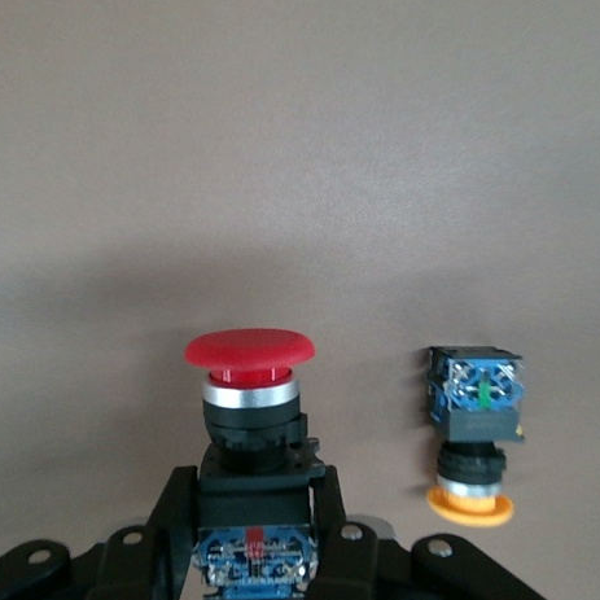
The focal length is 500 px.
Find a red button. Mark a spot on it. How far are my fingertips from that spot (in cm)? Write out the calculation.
Where the fingertips would meet: pixel (253, 493), depth: about 16.4 cm
Red button: pixel (248, 357), depth: about 13.9 cm
Ahead = object depth - fingertip depth = 13.9 - 16.4 = -2.5 cm
Right of the fingertips: about 0.0 cm
Down from the fingertips: about -4.7 cm
Total distance = sqrt(ahead^2 + right^2 + down^2) = sqrt((-2.5)^2 + 0.0^2 + (-4.7)^2) = 5.3 cm
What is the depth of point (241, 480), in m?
0.14
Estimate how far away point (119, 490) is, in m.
0.25
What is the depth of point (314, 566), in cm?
14.2
